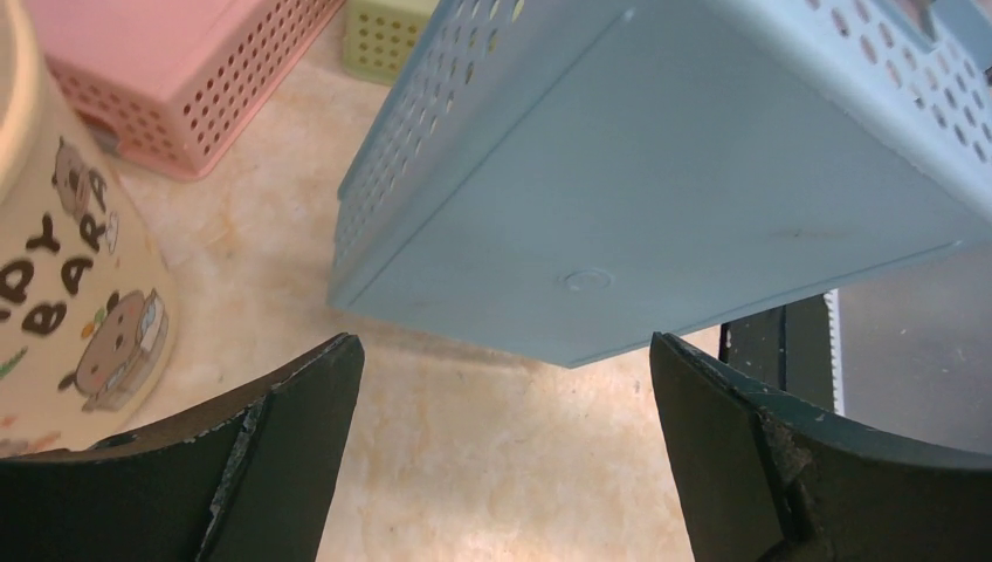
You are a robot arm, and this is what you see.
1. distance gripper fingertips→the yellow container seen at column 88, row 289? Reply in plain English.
Around 209 mm to the yellow container seen at column 88, row 289.
